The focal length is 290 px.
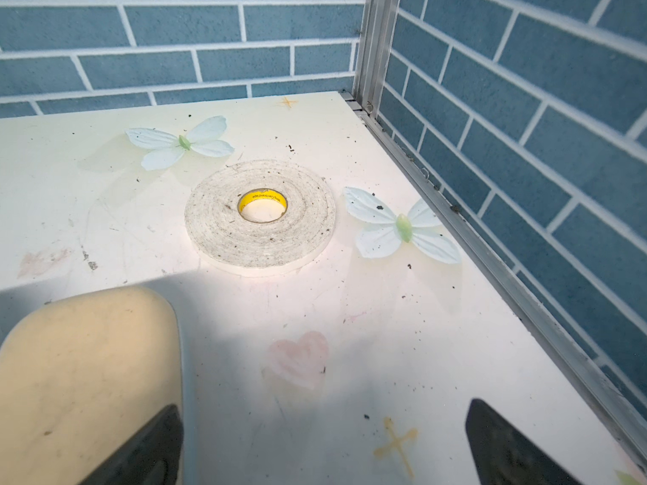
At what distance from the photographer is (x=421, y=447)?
151 millimetres

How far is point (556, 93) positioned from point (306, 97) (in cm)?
28.7

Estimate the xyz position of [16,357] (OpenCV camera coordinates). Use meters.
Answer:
(-0.133, 0.046, 0.119)

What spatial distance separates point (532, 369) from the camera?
0.620 feet

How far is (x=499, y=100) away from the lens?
27.8 cm

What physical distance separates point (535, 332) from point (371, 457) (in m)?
0.162

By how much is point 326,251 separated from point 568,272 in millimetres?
200

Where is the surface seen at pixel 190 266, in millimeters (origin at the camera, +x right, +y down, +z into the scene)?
(-99, 17, 210)

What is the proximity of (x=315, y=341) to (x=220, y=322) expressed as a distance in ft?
0.205

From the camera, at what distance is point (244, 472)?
136 millimetres

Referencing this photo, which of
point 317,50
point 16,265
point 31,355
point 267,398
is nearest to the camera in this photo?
point 31,355

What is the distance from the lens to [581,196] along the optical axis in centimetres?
22.4

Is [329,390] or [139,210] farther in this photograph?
[139,210]

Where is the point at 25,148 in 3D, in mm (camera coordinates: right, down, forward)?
(-307, -89, 288)

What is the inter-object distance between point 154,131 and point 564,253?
426mm

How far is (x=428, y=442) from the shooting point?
0.153 metres

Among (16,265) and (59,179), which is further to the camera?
(59,179)

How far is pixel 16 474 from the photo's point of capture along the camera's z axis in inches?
3.79

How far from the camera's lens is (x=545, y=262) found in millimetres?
257

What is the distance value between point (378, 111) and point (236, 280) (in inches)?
14.18

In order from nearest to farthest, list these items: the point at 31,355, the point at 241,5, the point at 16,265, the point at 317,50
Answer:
the point at 31,355
the point at 16,265
the point at 241,5
the point at 317,50

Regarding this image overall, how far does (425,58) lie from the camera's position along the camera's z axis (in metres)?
0.359

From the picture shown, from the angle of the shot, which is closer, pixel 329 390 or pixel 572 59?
pixel 329 390
